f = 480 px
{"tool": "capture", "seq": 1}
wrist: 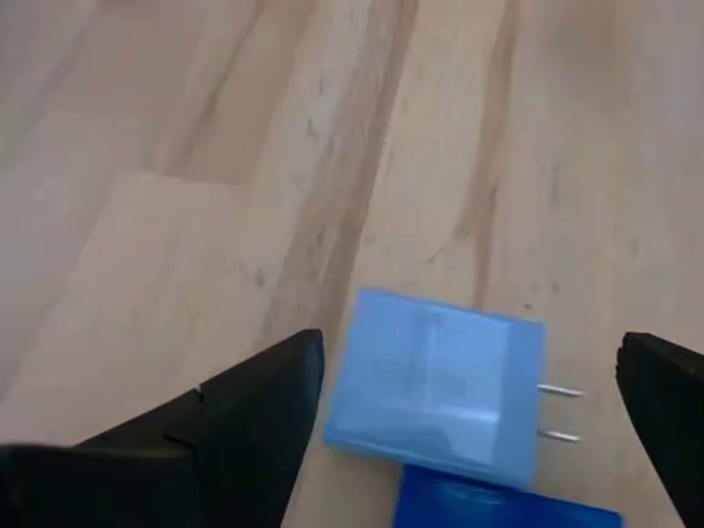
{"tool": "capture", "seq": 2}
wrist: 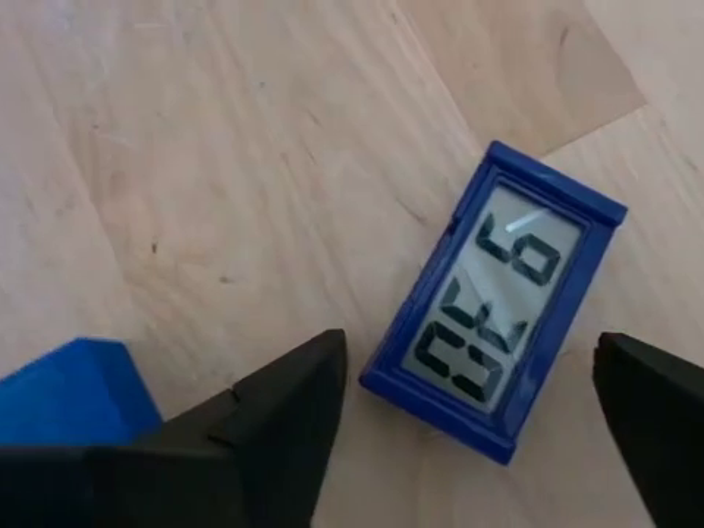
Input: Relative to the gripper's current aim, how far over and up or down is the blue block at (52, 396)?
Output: The offset is 8 cm left and 0 cm down.
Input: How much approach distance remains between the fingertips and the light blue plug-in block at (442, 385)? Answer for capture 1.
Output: The light blue plug-in block at (442, 385): 1 cm.
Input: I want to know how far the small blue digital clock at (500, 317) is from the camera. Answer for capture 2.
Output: The camera is 10 cm from the small blue digital clock at (500, 317).
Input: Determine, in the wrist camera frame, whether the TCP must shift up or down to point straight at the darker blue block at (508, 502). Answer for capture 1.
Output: Head down to aim at the darker blue block at (508, 502).
